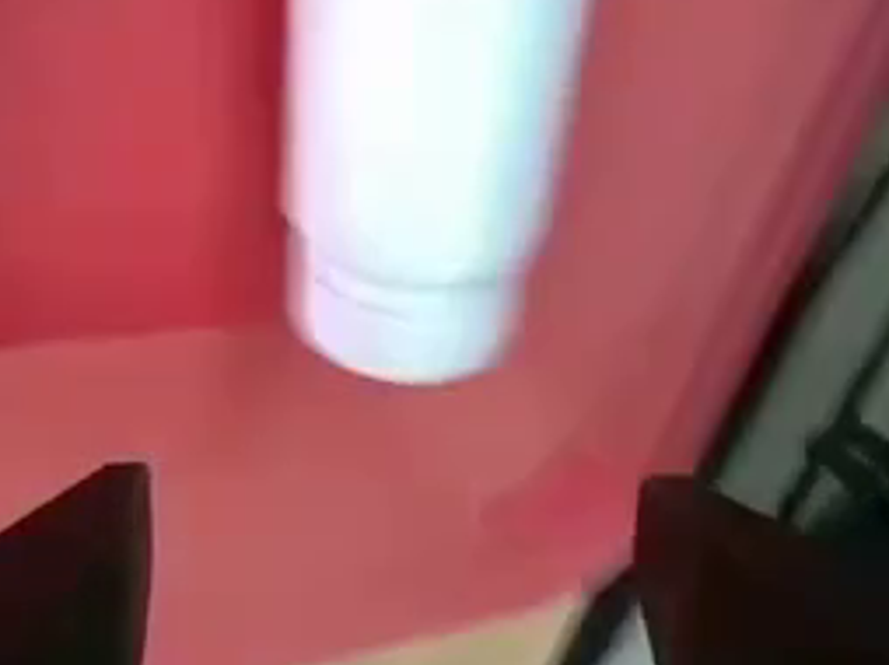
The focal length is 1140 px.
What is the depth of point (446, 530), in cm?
27.6
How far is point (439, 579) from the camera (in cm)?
28.9
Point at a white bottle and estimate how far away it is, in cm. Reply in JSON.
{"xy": [428, 110], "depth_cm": 15.2}
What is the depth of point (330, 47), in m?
0.152
